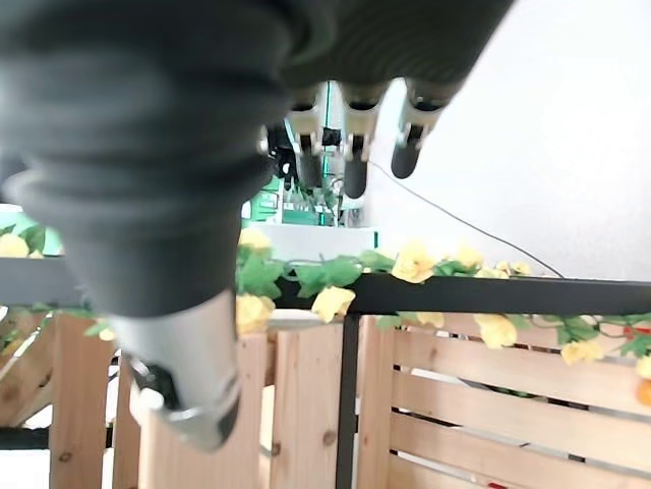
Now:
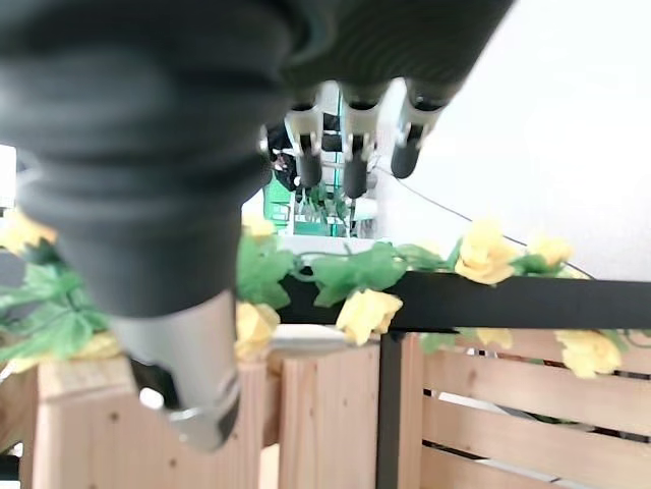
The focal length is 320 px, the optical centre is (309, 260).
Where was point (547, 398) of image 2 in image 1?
[491, 371]
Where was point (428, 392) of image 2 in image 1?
[397, 367]
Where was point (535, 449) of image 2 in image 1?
[480, 412]
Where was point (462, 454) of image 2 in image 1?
[424, 418]
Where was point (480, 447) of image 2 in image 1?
[438, 411]
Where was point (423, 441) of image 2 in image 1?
[392, 407]
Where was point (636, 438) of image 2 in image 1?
[560, 403]
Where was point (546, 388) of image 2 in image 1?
[491, 363]
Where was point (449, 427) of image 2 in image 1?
[413, 395]
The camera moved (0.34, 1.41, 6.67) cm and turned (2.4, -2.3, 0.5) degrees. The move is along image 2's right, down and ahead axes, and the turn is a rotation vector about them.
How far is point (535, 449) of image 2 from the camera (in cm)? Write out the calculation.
Same point in image 1: (480, 412)
Lens distortion: small
With the camera's turn undone = (480, 412) rotated by (-2.4, 2.3, -0.5) degrees = (502, 431)
Shift in x = 502 − 535 = -33 px
Pixels from centre = 502 − 309 = 193 px
Depth = (focal length × move right − pixels from centre × move ahead) ÷ shift = (320 × 0.34 − 193 × 6.67) ÷ (-33) = (108.8 − 1287.31) ÷ (-33) = -1178.51 ÷ (-33) = 35.7 cm
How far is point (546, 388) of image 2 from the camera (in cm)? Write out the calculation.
Same point in image 1: (491, 363)
Lens distortion: small
With the camera's turn undone = (491, 363) rotated by (-2.4, 2.3, -0.5) degrees = (512, 379)
Shift in x = 512 − 546 = -34 px
Pixels from centre = 512 − 309 = 203 px
Depth = (focal length × move right − pixels from centre × move ahead) ÷ shift = (320 × 0.34 − 203 × 6.67) ÷ (-34) = (108.8 − 1354.01) ÷ (-34) = -1245.21 ÷ (-34) = 36.6 cm
